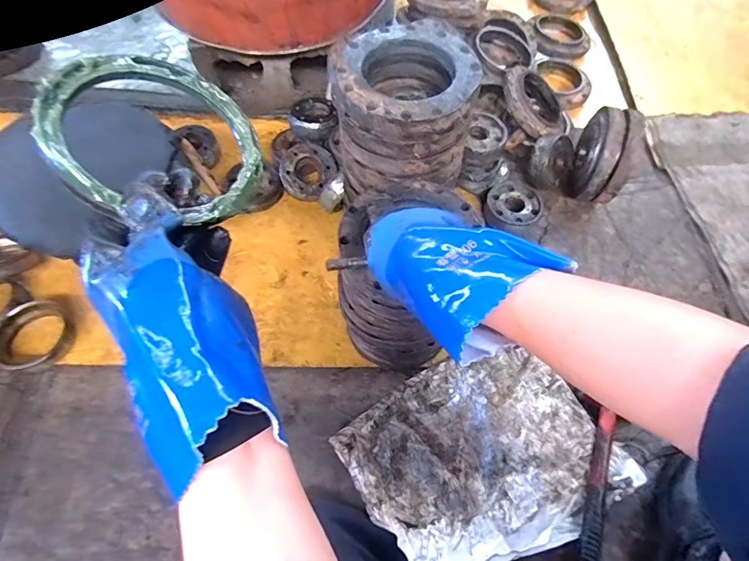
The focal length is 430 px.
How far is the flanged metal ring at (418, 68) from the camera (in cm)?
61.3
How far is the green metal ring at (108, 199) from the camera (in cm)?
33.9
